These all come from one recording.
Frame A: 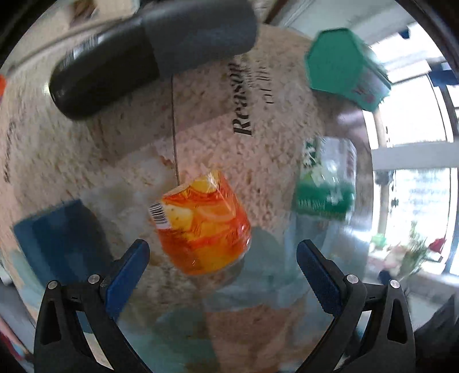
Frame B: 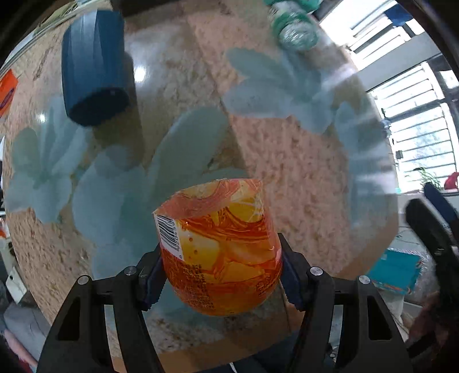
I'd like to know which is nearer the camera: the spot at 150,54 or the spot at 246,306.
The spot at 246,306 is closer to the camera.
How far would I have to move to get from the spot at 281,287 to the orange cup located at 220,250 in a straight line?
5.7 inches
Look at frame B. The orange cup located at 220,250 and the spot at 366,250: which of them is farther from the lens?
The spot at 366,250 is the farther one.
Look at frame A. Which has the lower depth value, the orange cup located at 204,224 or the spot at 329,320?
The orange cup located at 204,224 is in front.
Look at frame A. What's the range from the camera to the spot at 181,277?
The spot at 181,277 sits about 6.3 inches away.
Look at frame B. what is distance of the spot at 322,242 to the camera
7.0 inches or so.
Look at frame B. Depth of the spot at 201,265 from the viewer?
The camera is 2.4 inches from the spot at 201,265.
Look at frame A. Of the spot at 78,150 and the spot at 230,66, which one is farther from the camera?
Farther: the spot at 230,66
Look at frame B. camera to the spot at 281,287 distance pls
The camera is 6.4 inches from the spot at 281,287.
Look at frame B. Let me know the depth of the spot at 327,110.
The camera is 7.6 inches from the spot at 327,110.
